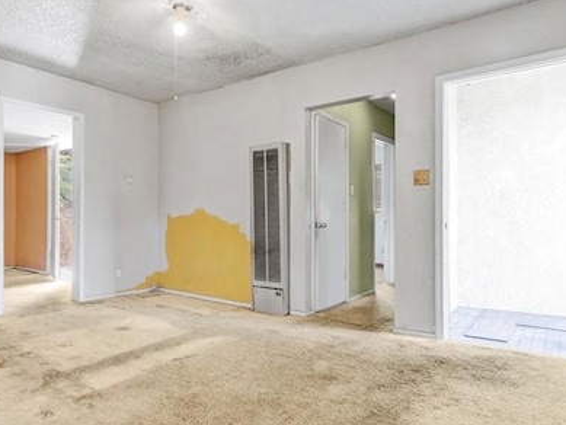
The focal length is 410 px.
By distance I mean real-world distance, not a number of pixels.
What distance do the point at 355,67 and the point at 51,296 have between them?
4.63 metres

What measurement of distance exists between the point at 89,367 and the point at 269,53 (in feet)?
10.7

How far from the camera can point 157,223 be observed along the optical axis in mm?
5757

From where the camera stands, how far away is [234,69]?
4.58 metres

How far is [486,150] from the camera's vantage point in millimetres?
5194

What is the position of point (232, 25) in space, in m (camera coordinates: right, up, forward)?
(-0.45, 1.57, 3.55)

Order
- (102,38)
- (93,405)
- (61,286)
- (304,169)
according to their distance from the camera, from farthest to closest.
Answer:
1. (61,286)
2. (304,169)
3. (102,38)
4. (93,405)

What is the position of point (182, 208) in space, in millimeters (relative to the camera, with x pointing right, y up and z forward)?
(-1379, 42, 5500)

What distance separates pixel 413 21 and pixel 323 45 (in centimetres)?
81

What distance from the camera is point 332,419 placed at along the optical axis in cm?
203

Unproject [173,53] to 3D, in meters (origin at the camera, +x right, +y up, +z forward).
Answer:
(-1.09, 1.56, 4.07)

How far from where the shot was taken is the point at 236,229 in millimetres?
4990

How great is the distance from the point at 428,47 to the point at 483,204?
7.36ft

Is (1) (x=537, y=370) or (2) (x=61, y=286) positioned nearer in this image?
(1) (x=537, y=370)

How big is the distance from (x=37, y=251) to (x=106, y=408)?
21.4 feet

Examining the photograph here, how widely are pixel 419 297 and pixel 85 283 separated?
3.77 meters

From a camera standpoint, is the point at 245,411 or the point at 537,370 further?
the point at 537,370

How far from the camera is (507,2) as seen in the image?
11.0 feet

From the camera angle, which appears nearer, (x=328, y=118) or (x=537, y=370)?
(x=537, y=370)

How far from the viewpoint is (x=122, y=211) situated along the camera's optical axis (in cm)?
529

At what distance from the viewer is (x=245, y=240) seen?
4.91 metres

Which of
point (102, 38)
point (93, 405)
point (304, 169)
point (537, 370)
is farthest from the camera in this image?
point (304, 169)

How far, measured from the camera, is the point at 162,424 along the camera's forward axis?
1.90 meters
